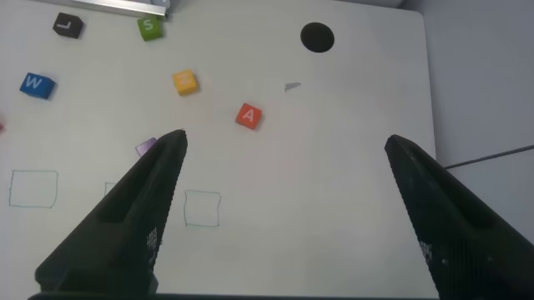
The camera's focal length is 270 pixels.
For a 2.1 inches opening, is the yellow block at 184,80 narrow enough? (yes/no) Yes.
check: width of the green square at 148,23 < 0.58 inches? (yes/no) No.
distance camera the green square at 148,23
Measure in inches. 16.4 inches.
